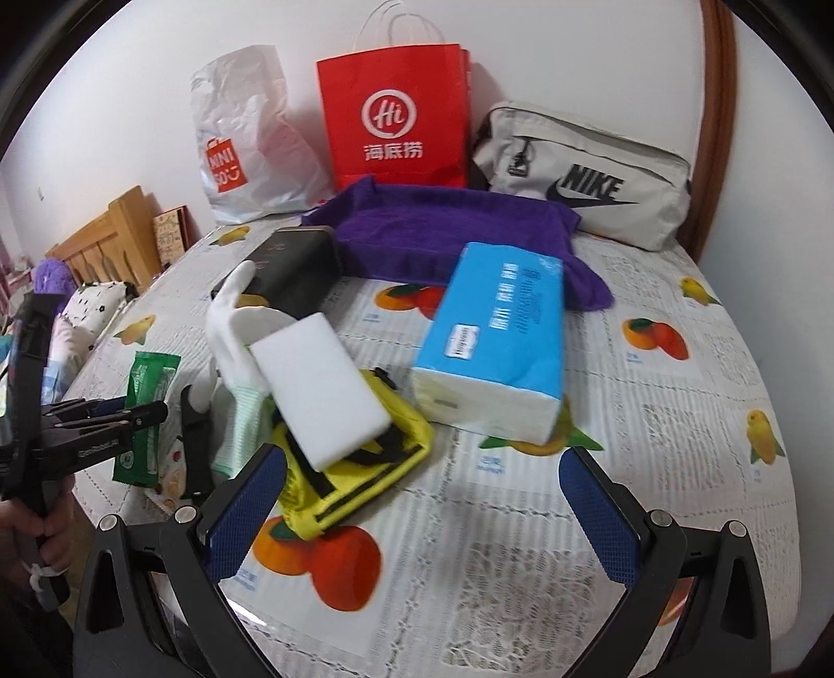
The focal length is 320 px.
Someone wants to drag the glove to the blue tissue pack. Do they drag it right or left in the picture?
right

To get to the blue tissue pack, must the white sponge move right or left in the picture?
right

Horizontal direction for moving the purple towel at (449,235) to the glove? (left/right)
left

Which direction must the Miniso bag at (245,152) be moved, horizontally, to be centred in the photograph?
right

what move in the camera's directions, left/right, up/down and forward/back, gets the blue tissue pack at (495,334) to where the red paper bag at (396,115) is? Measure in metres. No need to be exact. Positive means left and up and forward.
0.08, 0.35, 0.20

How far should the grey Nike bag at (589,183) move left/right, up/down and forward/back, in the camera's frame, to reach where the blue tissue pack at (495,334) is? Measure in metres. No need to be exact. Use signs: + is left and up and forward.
0.19, -0.23, -0.17

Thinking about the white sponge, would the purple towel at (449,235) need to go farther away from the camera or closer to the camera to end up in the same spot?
closer

